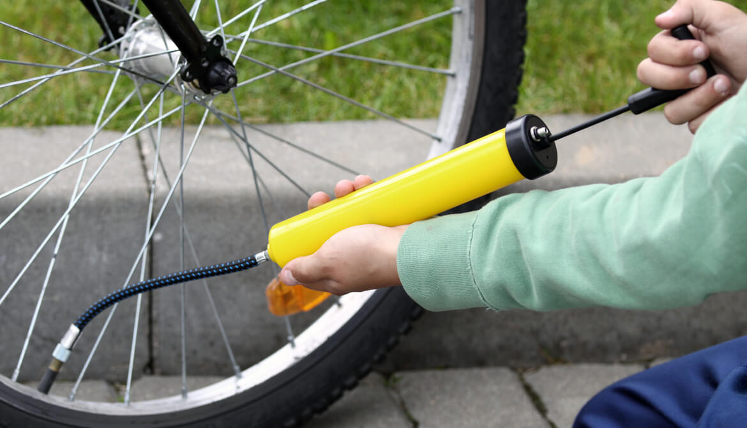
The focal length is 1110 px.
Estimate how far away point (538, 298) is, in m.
0.75
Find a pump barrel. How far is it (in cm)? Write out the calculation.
Pixel: (420, 189)
Opposite edges: (267, 247), (550, 142)
Size in the image = sqrt((550 - 267)**2 + (247 - 142)**2) = 302 px
True size ~ 21.6 cm
Distance = focal length * true size / size in the image = 1110 * 21.6 / 302 = 79.4 cm
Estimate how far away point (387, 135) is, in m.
1.23
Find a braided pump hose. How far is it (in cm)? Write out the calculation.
Pixel: (133, 291)
Opposite edges: (36, 388), (265, 251)
Size in the image = sqrt((265 - 36)**2 + (388 - 251)**2) = 267 px
True size ~ 21.7 cm
Distance = focal length * true size / size in the image = 1110 * 21.7 / 267 = 90.2 cm
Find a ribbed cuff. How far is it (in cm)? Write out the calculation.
Pixel: (438, 263)
Opposite edges: (434, 218), (444, 310)
Size in the image = sqrt((444 - 434)**2 + (310 - 218)**2) = 93 px
True size ~ 6.4 cm
Distance = focal length * true size / size in the image = 1110 * 6.4 / 93 = 76.4 cm
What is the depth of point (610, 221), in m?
0.71
